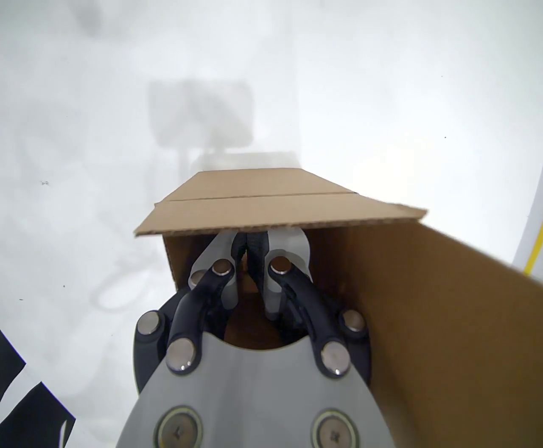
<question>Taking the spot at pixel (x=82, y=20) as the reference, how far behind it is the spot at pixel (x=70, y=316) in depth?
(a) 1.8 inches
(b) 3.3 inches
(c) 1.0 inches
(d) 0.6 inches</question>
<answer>(b) 3.3 inches</answer>
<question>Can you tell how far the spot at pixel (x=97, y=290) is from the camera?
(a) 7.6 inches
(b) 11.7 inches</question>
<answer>(a) 7.6 inches</answer>
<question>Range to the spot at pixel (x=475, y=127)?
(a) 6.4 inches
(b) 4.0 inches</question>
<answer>(a) 6.4 inches</answer>
